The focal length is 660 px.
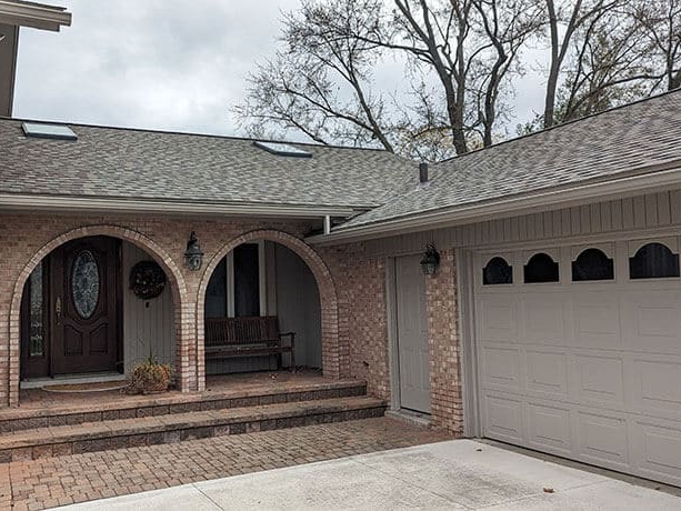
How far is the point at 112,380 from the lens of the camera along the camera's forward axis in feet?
31.1

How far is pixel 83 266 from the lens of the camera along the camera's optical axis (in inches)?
386

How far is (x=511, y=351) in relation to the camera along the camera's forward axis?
6.68 m

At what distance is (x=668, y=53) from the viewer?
1638cm

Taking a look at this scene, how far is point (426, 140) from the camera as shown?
20.6 m

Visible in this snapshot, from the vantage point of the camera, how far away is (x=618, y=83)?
17244 mm

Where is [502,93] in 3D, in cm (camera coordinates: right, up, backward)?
(481, 479, -1962)

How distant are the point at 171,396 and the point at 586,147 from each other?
5.40 m

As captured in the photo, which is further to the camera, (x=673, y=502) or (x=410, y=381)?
(x=410, y=381)

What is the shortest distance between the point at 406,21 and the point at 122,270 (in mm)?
13578

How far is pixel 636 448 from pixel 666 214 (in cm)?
193

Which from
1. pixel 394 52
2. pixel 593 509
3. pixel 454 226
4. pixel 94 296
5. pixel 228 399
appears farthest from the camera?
pixel 394 52

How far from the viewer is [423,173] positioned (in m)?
9.41

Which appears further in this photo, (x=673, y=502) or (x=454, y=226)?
(x=454, y=226)

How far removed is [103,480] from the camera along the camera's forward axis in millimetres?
5806

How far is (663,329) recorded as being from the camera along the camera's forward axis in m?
5.18

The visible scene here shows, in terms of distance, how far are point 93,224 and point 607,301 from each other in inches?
225

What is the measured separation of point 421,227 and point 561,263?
58.5 inches

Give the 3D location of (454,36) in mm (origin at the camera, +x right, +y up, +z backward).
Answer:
(3431, 6579, -19841)

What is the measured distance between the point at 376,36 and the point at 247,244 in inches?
469

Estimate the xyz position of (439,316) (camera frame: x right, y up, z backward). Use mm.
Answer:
(1112, -680, -7441)

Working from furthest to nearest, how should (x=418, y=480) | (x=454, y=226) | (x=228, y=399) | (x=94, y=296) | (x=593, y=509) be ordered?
1. (x=94, y=296)
2. (x=228, y=399)
3. (x=454, y=226)
4. (x=418, y=480)
5. (x=593, y=509)
